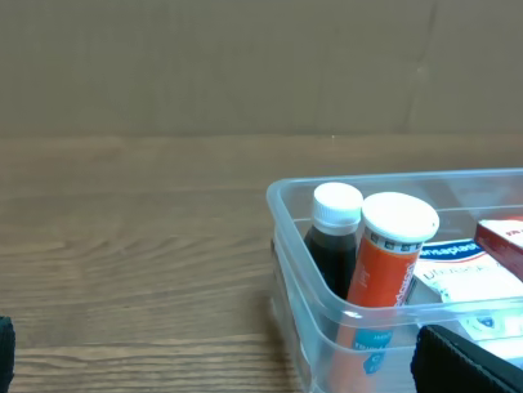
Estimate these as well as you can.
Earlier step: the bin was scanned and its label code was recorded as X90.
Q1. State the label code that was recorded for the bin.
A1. X90

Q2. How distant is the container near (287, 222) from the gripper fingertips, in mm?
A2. about 168mm

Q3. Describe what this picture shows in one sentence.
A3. A clear plastic bin on a wooden surface holds a dark bottle with a white cap, an orange tube with a white lid, and some small boxes.

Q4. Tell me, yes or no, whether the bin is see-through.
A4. Yes, it is clear.

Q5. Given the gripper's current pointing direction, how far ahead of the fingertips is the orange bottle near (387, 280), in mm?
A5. about 89mm

